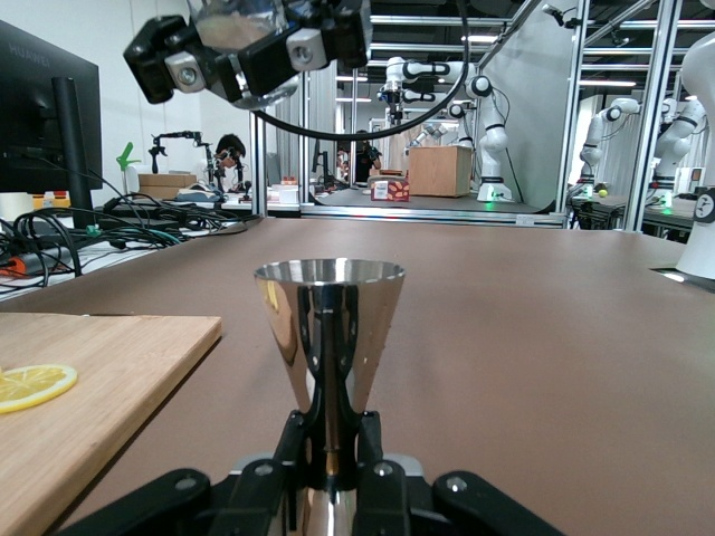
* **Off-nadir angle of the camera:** 78°
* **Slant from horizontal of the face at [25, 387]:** 0°
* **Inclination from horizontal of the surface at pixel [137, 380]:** 0°
